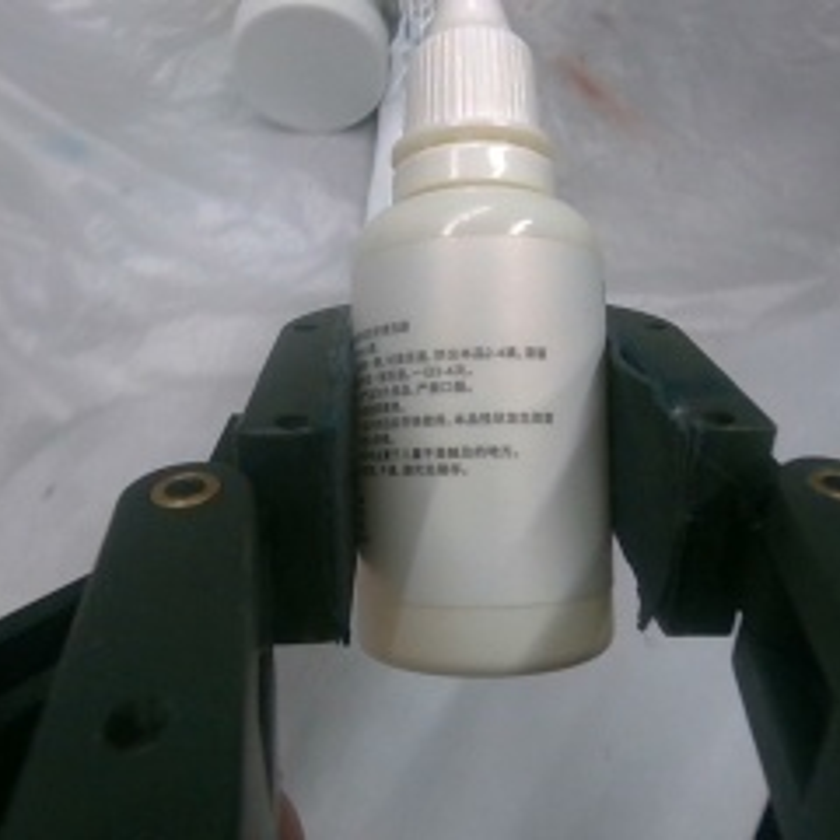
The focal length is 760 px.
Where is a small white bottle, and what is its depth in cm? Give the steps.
Location: (477, 281)
Edge pixels: (355, 339), (603, 336)
Size in the image = sqrt((603 - 355)^2 + (339 - 336)^2) = 248 px
True size ≈ 3.4 cm
Distance = focal length * true size / size in the image = 760 * 3.4 / 248 = 10.4 cm
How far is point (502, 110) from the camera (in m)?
0.105
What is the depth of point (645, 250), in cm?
20.5
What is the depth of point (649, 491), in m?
0.088
